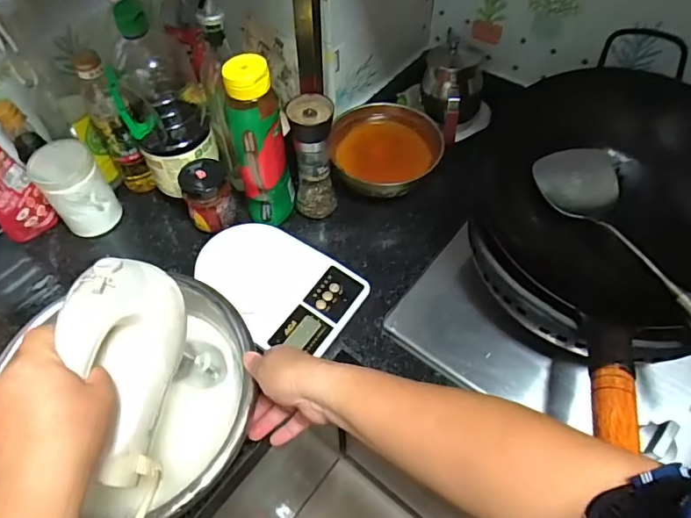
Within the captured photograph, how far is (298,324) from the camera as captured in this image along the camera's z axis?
617 millimetres

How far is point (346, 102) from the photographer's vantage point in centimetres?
78.7

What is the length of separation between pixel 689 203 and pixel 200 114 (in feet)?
1.969

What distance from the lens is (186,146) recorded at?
0.674 meters

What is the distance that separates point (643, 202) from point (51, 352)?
623 millimetres

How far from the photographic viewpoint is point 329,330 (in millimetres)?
618

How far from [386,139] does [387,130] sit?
1.6 centimetres

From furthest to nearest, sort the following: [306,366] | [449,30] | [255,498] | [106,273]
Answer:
[255,498] > [449,30] > [306,366] > [106,273]

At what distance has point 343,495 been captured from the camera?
1.208 meters

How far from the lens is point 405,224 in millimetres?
731

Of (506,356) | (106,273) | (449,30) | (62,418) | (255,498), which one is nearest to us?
(62,418)

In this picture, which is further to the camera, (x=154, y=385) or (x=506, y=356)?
(x=506, y=356)

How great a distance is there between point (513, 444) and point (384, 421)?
0.312 feet

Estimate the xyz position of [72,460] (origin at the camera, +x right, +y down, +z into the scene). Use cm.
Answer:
(-16.3, 12.0, 28.6)

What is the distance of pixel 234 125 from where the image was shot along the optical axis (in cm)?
58.9

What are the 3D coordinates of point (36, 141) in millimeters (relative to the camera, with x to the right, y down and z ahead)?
(-430, -163, 664)

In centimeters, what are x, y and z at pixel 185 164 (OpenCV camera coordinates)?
(-22.1, -13.1, 67.0)

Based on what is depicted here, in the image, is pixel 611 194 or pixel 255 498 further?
pixel 255 498

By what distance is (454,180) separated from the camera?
0.780 meters

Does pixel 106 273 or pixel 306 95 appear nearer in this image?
pixel 106 273

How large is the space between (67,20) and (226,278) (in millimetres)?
429

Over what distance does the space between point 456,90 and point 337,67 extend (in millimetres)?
188

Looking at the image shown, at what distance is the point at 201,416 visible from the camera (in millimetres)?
543
